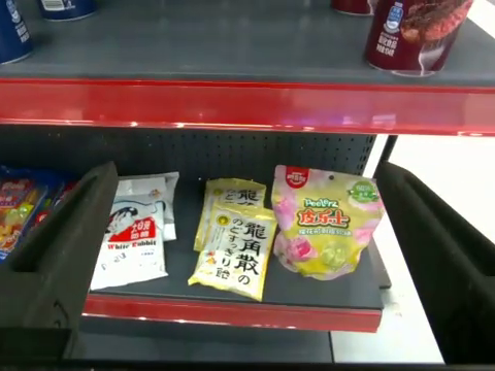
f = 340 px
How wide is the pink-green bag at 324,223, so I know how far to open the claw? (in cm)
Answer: 15.8 cm, roughly.
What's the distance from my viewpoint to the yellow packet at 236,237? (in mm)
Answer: About 664 mm from the camera.
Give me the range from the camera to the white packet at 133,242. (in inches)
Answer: Close to 25.3 in.
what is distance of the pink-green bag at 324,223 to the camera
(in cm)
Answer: Approximately 56.1 cm.
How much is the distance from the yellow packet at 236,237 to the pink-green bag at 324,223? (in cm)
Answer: About 17.8 cm apart.
